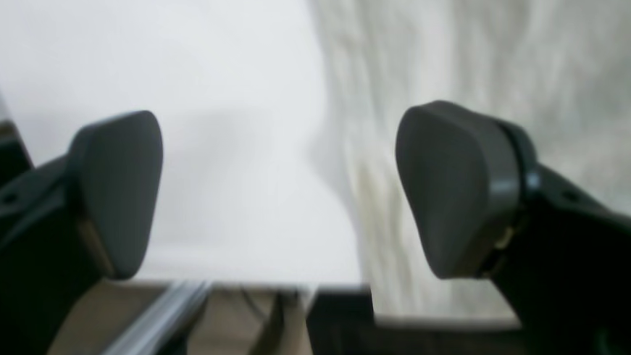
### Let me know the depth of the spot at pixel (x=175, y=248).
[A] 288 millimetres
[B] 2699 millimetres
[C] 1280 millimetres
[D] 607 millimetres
[A] 288 millimetres

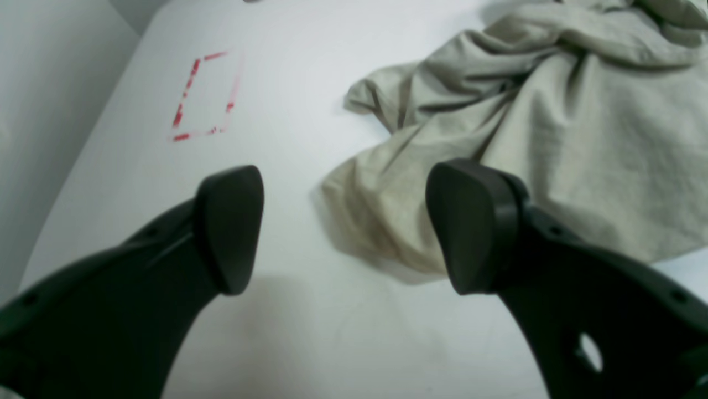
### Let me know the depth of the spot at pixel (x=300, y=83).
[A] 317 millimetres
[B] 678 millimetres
[A] 317 millimetres

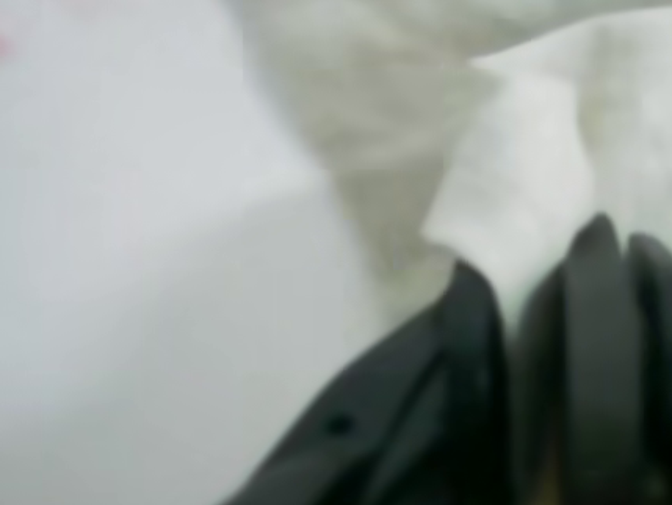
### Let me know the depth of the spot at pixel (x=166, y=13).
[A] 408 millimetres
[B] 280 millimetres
[B] 280 millimetres

